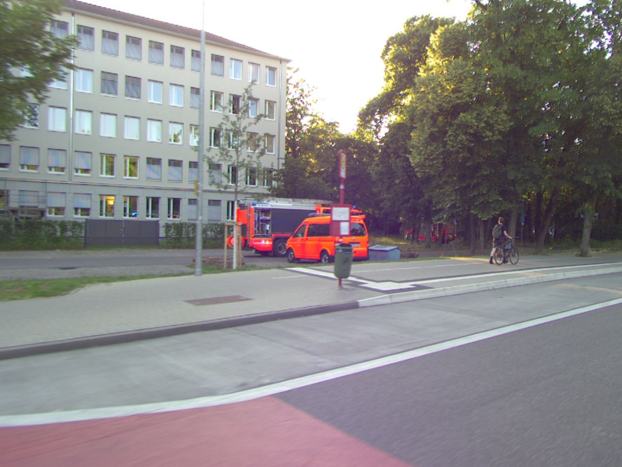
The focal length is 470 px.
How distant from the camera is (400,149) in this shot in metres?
43.9

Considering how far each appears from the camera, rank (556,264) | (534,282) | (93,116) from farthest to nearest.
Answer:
(93,116) > (556,264) > (534,282)

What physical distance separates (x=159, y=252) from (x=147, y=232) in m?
4.40

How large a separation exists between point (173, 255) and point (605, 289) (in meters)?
21.3

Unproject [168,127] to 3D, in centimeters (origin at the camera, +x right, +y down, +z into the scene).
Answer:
(-1233, -885, 4146)

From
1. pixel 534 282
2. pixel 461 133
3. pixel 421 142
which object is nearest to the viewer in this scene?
pixel 534 282

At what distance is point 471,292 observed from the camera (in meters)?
11.9

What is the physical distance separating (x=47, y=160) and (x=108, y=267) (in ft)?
75.4

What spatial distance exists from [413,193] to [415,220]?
343cm

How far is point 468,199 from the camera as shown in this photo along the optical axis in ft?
83.7

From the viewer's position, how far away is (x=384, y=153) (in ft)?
131

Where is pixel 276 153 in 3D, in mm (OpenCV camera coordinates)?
(-3393, -7567, 46576)

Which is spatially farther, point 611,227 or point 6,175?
point 611,227

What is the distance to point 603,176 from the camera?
77.0ft

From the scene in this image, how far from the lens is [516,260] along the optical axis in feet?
62.8

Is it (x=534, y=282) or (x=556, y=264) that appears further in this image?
(x=556, y=264)

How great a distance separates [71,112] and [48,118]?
5.51 ft

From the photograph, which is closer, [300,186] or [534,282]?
[534,282]

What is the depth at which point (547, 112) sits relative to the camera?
898 inches

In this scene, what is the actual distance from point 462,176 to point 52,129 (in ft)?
101

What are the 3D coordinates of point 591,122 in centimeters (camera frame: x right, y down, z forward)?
(1596, -607, 2630)

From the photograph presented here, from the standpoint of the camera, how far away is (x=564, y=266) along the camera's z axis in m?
17.6

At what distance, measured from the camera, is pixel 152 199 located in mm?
45842
